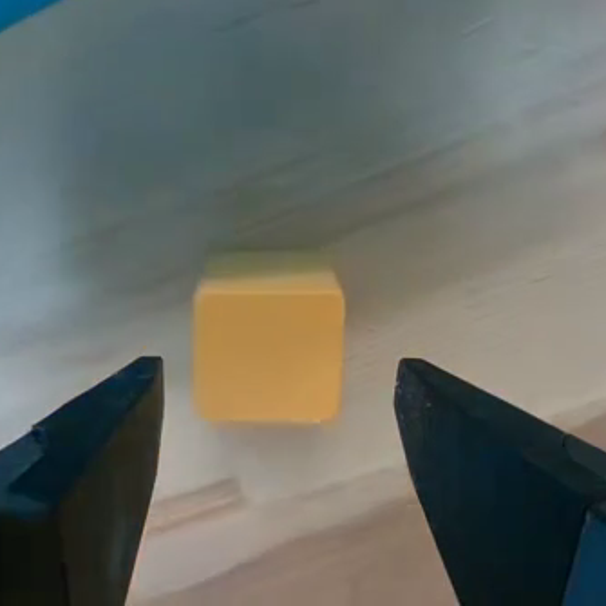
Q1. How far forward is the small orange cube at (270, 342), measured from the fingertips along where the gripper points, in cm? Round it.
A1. 1 centimetre

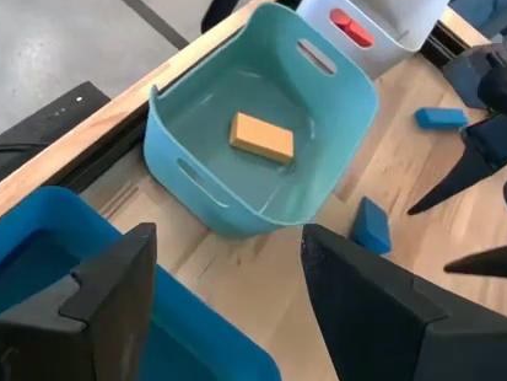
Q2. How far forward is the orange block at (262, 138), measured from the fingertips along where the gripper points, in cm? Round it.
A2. 27 centimetres

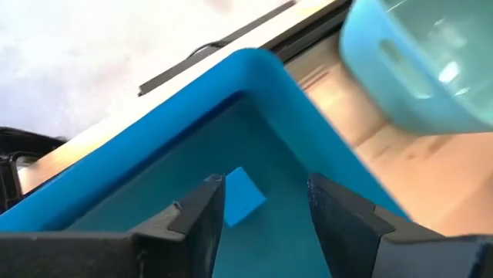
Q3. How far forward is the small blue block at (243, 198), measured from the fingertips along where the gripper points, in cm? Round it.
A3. 5 centimetres

